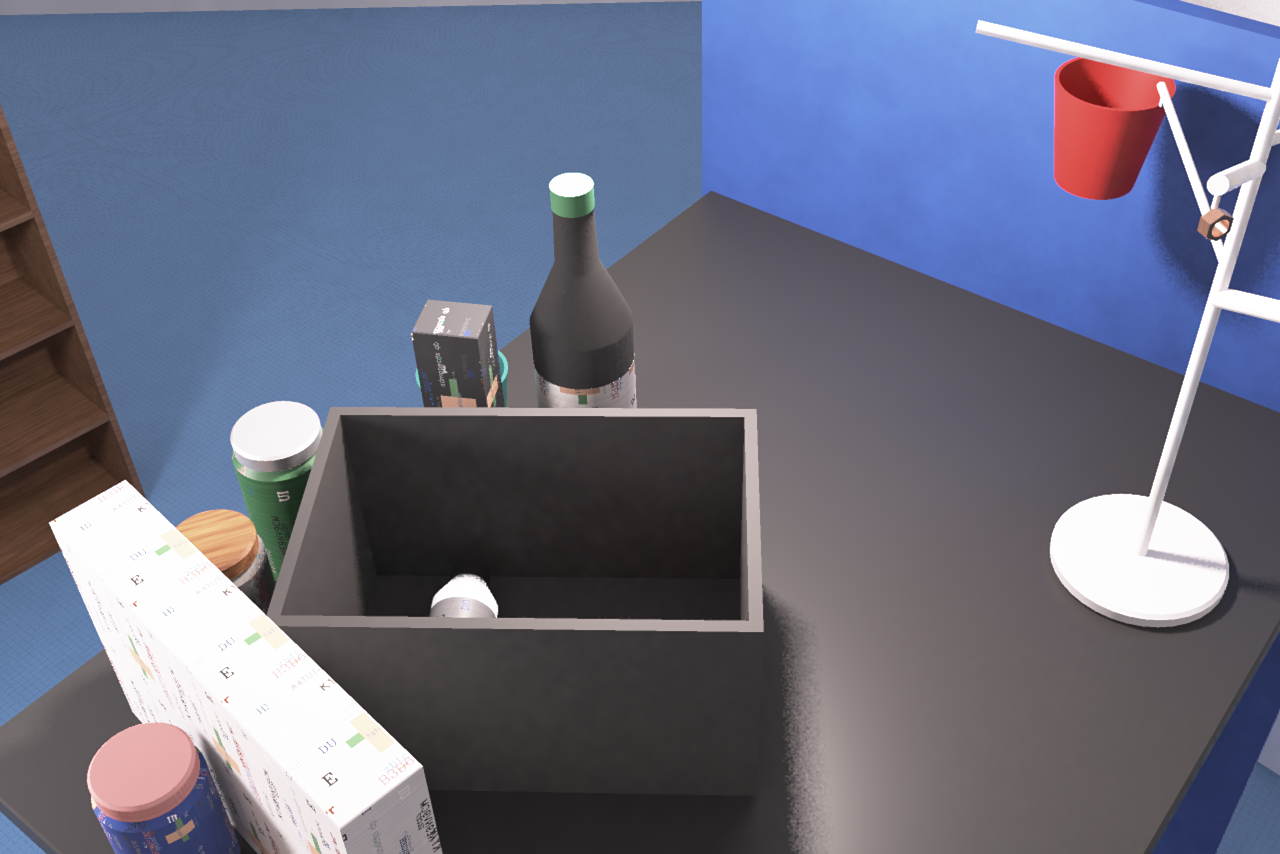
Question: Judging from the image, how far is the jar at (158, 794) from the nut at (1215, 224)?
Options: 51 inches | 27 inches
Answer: 27 inches

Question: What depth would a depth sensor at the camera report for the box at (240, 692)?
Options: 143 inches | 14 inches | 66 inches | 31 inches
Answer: 31 inches

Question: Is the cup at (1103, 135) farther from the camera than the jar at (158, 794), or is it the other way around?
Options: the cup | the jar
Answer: the cup

